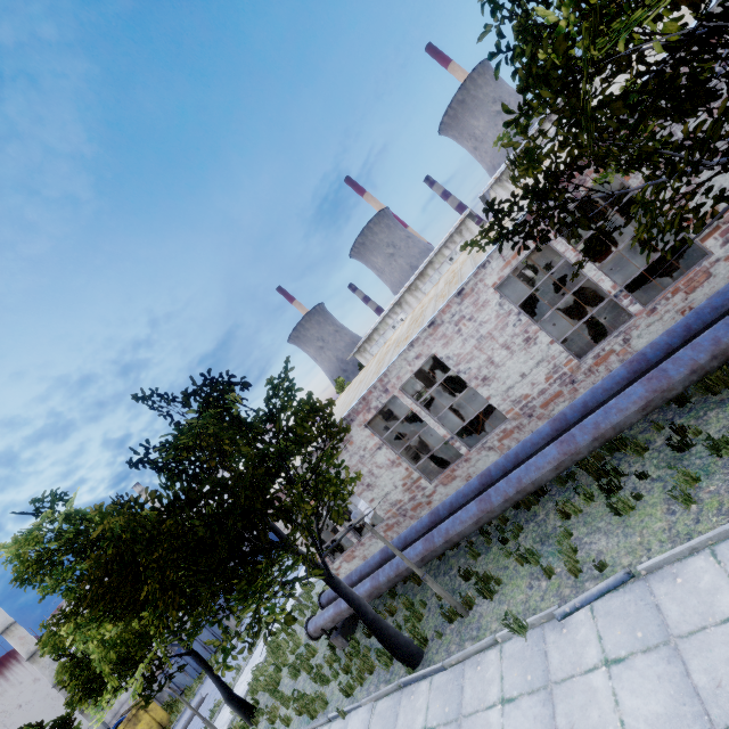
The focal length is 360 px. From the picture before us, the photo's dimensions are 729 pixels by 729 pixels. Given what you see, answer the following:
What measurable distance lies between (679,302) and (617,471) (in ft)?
15.5

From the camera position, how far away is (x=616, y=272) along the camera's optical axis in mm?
11266

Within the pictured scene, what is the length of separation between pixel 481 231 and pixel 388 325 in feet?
94.2

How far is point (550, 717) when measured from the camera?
5336 millimetres

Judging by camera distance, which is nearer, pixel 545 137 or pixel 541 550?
pixel 545 137

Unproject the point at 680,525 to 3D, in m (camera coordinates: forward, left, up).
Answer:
(5.80, -5.03, -2.56)

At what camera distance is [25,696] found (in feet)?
227

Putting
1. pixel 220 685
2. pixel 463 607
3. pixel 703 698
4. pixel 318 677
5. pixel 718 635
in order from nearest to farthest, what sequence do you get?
pixel 703 698
pixel 718 635
pixel 463 607
pixel 318 677
pixel 220 685

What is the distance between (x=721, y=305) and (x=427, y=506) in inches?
390

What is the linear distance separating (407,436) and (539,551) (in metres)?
8.36

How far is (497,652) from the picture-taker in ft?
22.7

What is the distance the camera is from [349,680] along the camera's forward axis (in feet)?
32.2

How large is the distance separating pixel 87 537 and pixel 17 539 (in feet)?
7.09

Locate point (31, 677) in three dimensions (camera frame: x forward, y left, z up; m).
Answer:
(72.06, 65.87, -61.82)

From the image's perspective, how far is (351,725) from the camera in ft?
28.9

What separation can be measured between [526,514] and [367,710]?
19.8 ft

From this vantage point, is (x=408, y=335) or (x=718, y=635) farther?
(x=408, y=335)

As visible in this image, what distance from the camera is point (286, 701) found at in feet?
40.1

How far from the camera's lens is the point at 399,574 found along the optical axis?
10.1 m

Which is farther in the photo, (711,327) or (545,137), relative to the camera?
(711,327)

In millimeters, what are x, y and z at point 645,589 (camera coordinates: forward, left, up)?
(5539, -4267, -3419)

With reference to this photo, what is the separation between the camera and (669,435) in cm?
729

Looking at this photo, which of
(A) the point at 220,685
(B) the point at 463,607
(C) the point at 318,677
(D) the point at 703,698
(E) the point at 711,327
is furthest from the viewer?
(A) the point at 220,685
